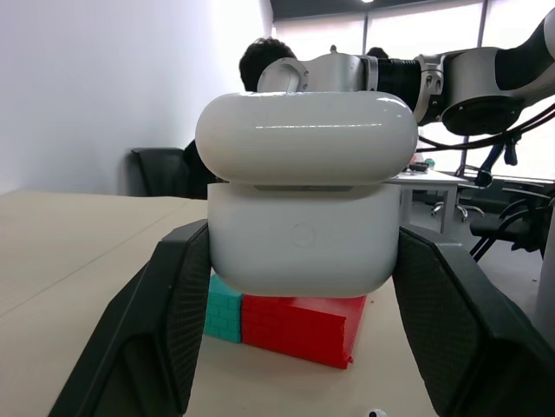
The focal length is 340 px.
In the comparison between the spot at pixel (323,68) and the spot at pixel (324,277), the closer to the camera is the spot at pixel (324,277).
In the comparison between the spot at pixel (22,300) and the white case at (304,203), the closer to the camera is the white case at (304,203).
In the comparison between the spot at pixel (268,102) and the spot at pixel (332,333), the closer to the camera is the spot at pixel (268,102).
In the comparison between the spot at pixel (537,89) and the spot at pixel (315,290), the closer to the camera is the spot at pixel (315,290).
